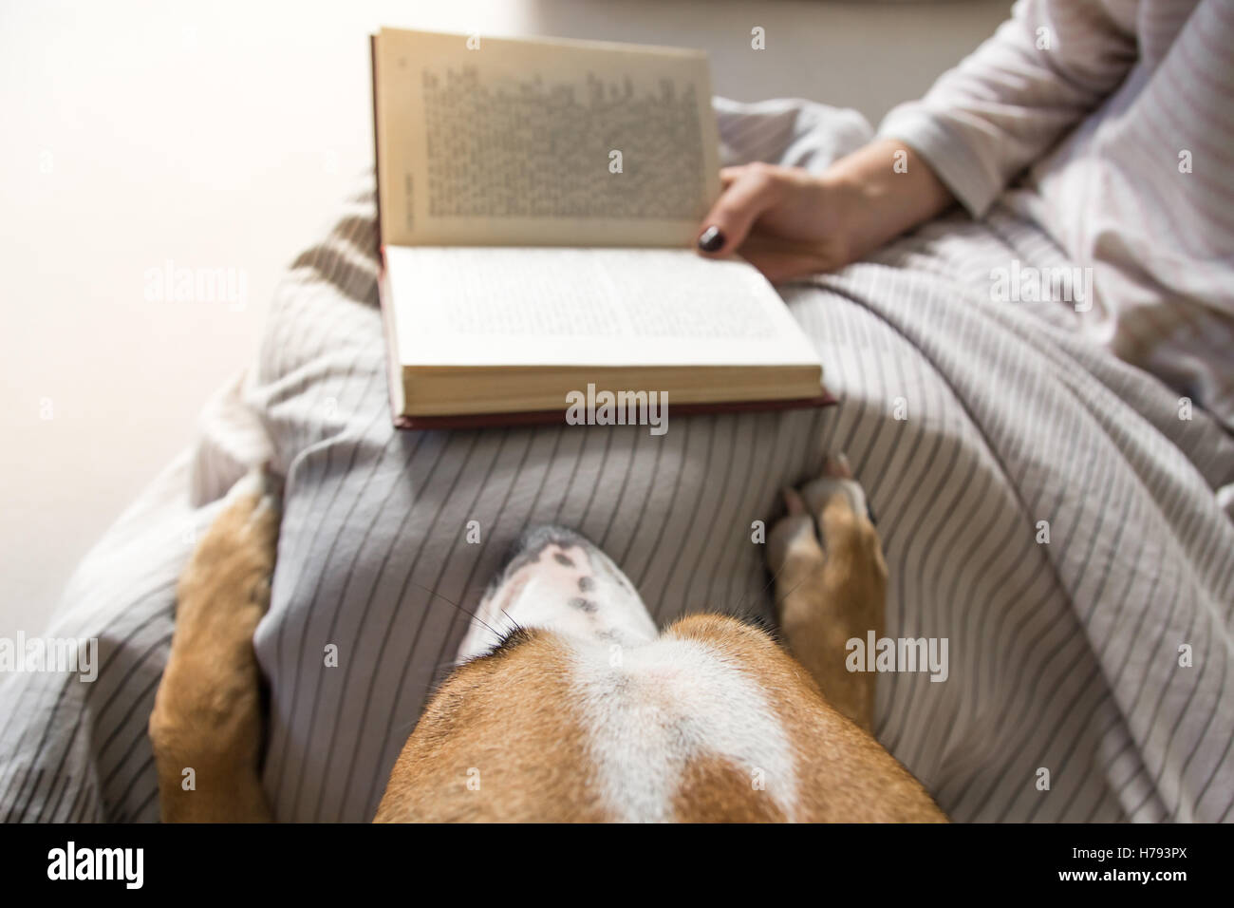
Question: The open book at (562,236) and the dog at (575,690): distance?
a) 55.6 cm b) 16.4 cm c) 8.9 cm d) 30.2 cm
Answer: d

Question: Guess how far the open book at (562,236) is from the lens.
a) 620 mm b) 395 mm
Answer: a

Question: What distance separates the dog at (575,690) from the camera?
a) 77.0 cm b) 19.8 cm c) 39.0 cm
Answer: c

